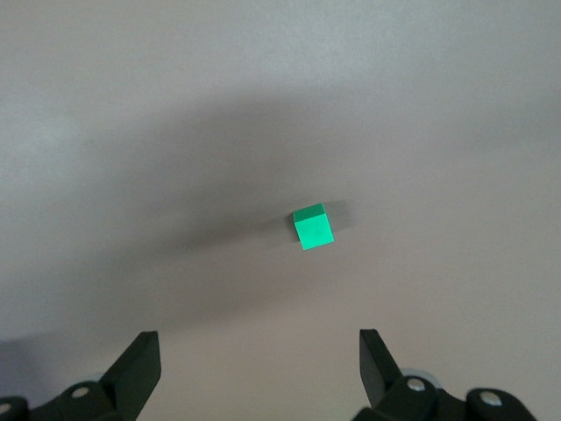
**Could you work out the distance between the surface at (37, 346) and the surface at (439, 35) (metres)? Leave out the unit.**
0.632

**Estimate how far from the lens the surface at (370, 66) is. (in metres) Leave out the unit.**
0.344

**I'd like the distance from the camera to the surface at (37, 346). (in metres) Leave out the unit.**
0.470

